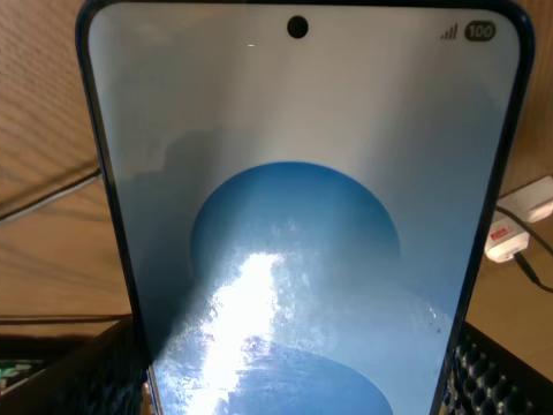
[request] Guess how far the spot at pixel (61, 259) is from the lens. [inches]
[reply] It's 10.7 in away.
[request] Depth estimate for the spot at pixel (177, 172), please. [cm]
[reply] About 7.4 cm from the camera.
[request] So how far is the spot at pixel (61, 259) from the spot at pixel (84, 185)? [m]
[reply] About 0.093 m apart.
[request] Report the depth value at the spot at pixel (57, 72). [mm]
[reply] Approximately 157 mm.
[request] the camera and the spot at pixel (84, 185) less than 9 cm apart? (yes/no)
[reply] no
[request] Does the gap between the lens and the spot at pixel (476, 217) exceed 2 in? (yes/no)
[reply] yes
